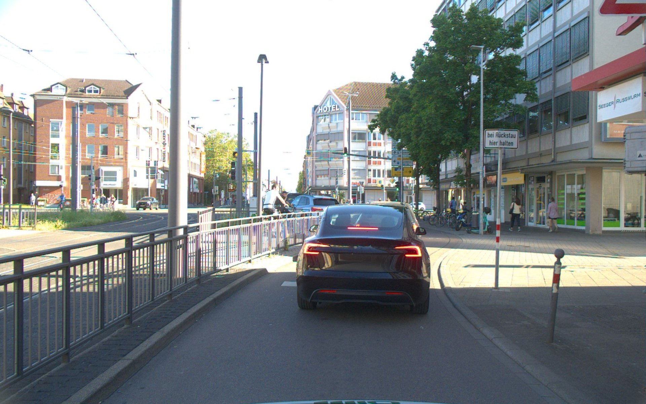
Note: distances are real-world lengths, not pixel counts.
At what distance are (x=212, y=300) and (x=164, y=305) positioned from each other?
69cm

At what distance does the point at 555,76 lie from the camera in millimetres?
29438

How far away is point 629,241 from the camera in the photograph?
849 inches

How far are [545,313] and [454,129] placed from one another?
21.8 m

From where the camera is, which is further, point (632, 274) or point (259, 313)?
point (632, 274)

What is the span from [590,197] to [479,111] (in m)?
6.50

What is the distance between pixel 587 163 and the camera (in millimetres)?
24360

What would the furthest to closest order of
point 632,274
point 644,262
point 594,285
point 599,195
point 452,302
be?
1. point 599,195
2. point 644,262
3. point 632,274
4. point 594,285
5. point 452,302

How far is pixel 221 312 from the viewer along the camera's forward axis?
7327mm

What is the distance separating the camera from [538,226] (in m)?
30.6

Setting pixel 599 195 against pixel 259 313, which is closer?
pixel 259 313

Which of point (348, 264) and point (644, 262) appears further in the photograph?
point (644, 262)

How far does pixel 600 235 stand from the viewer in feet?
79.3

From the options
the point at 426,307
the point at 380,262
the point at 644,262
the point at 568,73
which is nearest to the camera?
the point at 380,262

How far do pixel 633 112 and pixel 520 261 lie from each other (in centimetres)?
622

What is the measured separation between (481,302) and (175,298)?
4502 millimetres

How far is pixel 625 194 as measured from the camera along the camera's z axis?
96.6ft

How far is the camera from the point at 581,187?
26.6 metres

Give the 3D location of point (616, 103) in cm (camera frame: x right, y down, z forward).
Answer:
(469, -147, 884)

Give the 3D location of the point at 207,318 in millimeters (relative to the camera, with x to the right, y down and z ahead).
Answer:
(-1529, 1444, 6870)

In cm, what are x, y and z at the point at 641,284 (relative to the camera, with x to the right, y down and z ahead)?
(563, 148, 978)

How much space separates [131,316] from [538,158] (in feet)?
97.5

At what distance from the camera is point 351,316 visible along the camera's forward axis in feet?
22.8
